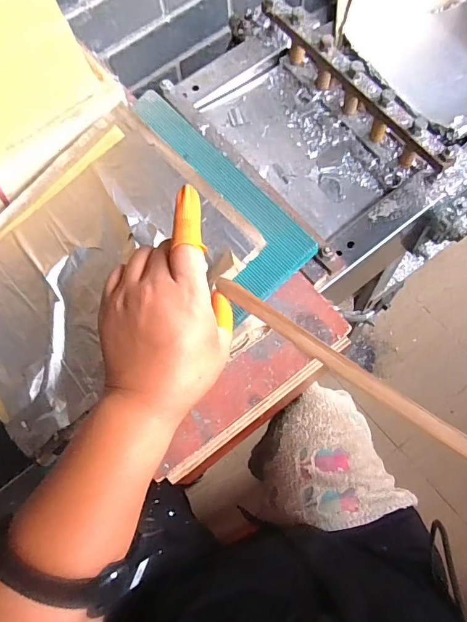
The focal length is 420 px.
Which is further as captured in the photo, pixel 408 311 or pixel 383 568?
pixel 408 311

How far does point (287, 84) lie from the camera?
0.574 meters

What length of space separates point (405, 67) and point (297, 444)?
0.531 m

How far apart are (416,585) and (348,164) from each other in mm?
461

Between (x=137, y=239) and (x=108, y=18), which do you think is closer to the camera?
(x=137, y=239)

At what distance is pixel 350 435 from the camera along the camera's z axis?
47.9 cm

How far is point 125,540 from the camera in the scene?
275mm

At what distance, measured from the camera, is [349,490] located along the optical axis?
42.4cm

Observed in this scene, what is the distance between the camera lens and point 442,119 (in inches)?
21.71

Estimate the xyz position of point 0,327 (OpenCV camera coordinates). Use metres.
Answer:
(-0.211, 0.022, 0.409)

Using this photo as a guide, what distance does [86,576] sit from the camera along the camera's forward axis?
0.248 meters

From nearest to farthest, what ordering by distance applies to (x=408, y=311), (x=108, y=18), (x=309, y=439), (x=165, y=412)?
(x=165, y=412) → (x=309, y=439) → (x=108, y=18) → (x=408, y=311)

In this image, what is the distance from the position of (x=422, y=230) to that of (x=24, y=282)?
1.417 ft

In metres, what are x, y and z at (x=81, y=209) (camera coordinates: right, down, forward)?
(-0.137, -0.087, 0.428)

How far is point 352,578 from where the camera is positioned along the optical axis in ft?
1.061

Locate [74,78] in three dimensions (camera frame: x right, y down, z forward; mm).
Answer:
(-144, -207, 455)

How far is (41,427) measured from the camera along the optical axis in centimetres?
36.9

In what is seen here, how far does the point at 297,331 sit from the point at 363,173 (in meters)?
0.280

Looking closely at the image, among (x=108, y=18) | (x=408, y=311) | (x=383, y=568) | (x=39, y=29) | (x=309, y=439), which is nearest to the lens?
(x=383, y=568)

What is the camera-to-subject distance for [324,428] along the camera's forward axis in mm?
477

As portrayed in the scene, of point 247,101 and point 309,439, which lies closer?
point 309,439

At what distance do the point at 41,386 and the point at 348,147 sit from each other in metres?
0.425

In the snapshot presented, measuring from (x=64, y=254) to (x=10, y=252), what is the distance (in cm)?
5.8
